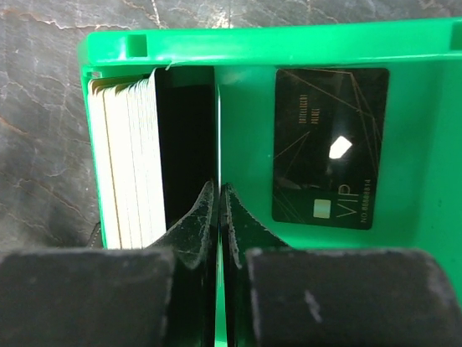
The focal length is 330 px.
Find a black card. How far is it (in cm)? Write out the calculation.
Location: (330, 111)
Edges: (275, 142), (380, 149)
Size in the image = √((380 − 275)² + (149 − 142)²) = 105 px
True size ≈ 5.2 cm
Depth = focal length × true size / size in the image = 330 × 5.2 / 105 = 16.3 cm
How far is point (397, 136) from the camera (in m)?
0.16
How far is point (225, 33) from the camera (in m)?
0.09
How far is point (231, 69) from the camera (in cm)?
17.1
